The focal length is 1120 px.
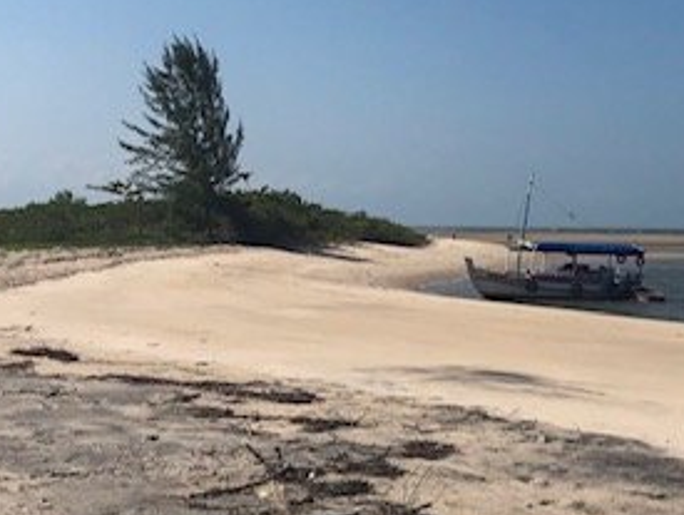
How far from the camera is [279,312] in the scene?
1164 inches

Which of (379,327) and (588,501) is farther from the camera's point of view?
(379,327)

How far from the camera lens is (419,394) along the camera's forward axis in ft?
47.3

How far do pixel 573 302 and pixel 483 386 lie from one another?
101 feet

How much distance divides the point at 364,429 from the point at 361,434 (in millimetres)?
289

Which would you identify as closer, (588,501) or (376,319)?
(588,501)

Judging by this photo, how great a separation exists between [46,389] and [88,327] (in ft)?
32.8

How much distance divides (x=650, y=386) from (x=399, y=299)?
19695 millimetres

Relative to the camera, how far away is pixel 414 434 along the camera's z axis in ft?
36.0

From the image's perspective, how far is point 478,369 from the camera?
715 inches

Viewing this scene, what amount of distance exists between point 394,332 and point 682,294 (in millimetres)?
33424

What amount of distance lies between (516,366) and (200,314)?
34.9 ft

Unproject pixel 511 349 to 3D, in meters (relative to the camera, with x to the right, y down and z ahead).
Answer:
(3.35, 1.83, 21.95)

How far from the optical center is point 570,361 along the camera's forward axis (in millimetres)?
19939

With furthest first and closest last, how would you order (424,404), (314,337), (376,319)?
(376,319) → (314,337) → (424,404)

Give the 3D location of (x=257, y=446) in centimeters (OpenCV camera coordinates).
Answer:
(-73, 166, 992)

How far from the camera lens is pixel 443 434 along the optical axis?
11.0 m

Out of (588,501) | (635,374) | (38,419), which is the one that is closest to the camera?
(588,501)

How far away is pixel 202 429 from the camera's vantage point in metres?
10.7

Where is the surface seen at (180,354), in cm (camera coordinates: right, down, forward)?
(-263, 159, 1850)

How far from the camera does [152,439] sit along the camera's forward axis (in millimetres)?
10071

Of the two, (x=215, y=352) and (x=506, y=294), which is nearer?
(x=215, y=352)

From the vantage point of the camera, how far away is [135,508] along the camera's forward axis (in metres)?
7.62
